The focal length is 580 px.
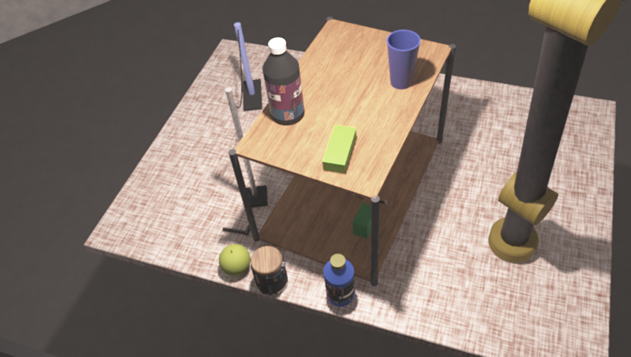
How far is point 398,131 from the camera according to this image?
1119 millimetres

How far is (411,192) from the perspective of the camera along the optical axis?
139.7 cm

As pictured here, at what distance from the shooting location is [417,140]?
150.1cm

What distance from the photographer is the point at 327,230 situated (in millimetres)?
1345

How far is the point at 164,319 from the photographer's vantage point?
2116 millimetres

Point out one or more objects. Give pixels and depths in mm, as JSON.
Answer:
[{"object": "jar", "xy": [268, 270], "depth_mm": 1189}, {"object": "bottle", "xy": [339, 280], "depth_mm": 1153}, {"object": "cup", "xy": [402, 58], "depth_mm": 1117}]

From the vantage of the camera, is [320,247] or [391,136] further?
[320,247]

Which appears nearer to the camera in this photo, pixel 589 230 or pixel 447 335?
pixel 447 335

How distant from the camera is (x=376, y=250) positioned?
1141mm

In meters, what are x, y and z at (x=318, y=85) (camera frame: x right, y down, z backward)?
(0.007, -0.197, -1.218)

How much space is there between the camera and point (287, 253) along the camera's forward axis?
4.343 feet

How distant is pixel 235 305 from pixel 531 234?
1207 mm

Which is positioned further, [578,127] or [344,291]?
[578,127]

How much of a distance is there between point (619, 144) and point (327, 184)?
1.92 m

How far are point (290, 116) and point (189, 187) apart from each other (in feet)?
1.50

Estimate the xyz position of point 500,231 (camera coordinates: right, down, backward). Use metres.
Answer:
(0.410, 0.118, -1.278)

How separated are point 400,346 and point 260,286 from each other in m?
0.92

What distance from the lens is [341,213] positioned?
1373 millimetres
